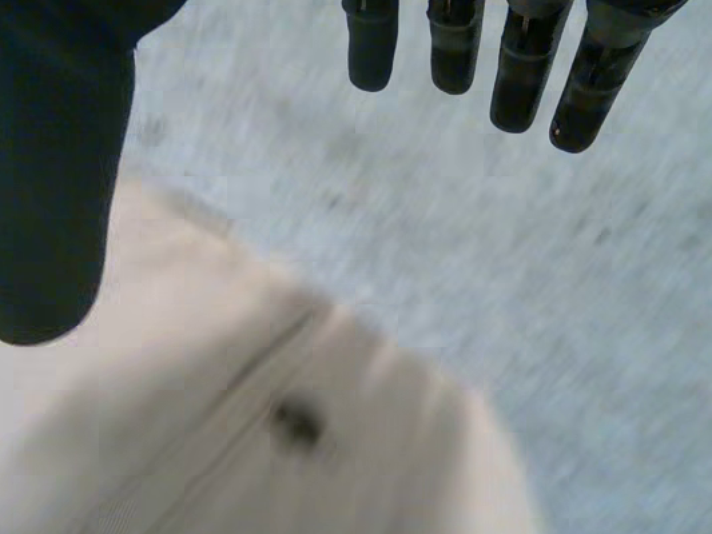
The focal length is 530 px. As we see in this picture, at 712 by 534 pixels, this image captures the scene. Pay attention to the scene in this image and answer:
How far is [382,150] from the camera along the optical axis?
0.51m

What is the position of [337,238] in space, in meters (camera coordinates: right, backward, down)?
(-0.019, -0.531, -0.029)

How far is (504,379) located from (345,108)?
1.014 feet

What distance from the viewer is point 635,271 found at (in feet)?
1.58

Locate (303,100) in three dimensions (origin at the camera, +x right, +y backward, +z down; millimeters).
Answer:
(-50, -510, -160)

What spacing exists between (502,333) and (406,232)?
0.14m

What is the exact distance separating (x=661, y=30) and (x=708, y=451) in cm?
39.0

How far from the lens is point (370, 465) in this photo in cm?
15.5

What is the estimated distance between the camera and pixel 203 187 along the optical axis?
0.55 m

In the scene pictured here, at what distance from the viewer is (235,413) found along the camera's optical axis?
146 millimetres

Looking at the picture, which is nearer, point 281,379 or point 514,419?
point 281,379

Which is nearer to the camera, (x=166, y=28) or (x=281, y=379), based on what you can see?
(x=281, y=379)

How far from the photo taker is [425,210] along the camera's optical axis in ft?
1.67

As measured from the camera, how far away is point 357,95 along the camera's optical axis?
500mm

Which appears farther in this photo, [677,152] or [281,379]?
[677,152]

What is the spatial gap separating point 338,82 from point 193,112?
0.503 feet

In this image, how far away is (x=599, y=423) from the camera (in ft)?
1.70

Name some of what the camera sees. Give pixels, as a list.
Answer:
- beige garment (263, 483)
